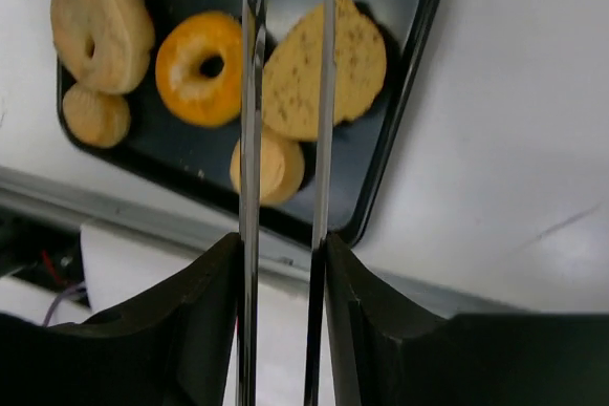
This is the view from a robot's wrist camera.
(1) Judging by the image, how wide do you think the small roll at (96, 118) is?
Solution: 6.9 centimetres
(2) Could you tell me how far apart the small roll at (96, 118) and the bread at (102, 23) really are?
Solution: 8.9 centimetres
(3) Which lies at a shorter distance from the camera: the orange doughnut at (207, 102) or the small roll at (96, 118)?
Solution: the orange doughnut
